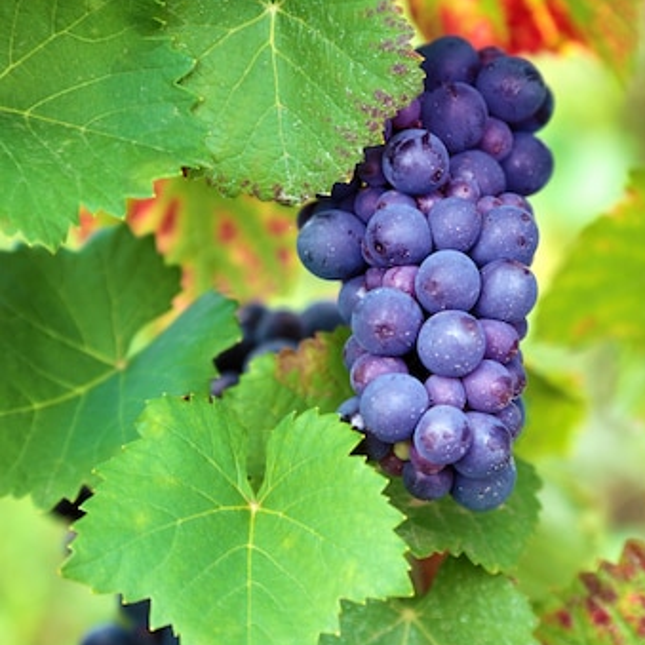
[request] Planning a pinch grasp on the bunch of purple grape at (442, 273): how wide is it?
[reply] 5.9 cm
[request] What's the overall length of the bunch of purple grape at (442, 273)?
[reply] 11.8 cm
[request] Estimate how far the bunch of purple grape at (442, 273) lies from the green grape leaf at (240, 535) in the physical scene.
[reply] 8.5 cm
